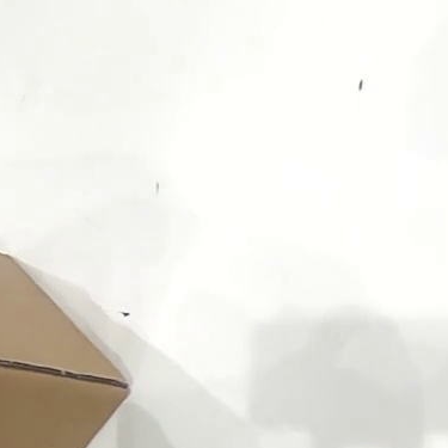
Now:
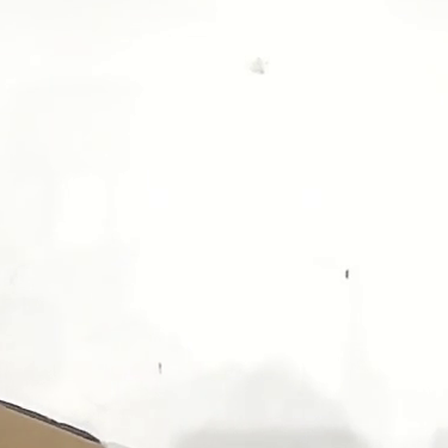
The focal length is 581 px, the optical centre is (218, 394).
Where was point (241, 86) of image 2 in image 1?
out of view
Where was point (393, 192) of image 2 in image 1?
out of view
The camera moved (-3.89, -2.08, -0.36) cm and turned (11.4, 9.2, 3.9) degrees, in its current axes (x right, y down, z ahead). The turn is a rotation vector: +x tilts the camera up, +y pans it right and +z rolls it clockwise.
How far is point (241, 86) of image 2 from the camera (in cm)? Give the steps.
In image 1: out of view, so can't triangulate
Depth by eye ≈ 24.7 cm
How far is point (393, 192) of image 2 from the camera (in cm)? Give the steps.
In image 1: out of view, so can't triangulate
Depth by eye ≈ 22.1 cm
